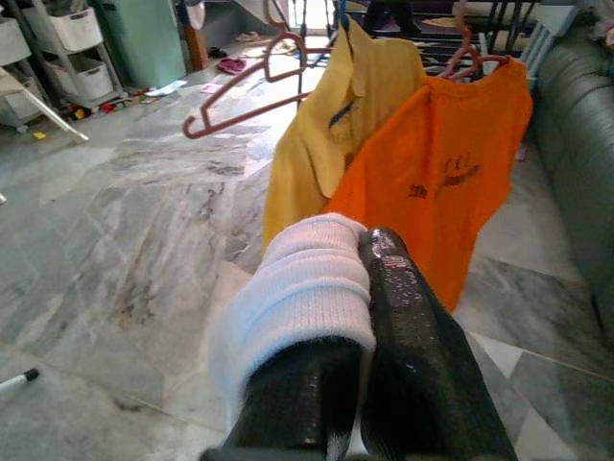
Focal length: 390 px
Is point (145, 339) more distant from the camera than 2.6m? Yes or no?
No.

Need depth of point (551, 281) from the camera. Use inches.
Approx. 47.3in.

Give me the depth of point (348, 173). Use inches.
Approx. 20.2in.

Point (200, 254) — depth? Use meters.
Approx. 1.354m.

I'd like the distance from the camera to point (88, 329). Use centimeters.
Approx. 114.6cm.

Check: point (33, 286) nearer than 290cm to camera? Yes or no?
Yes.

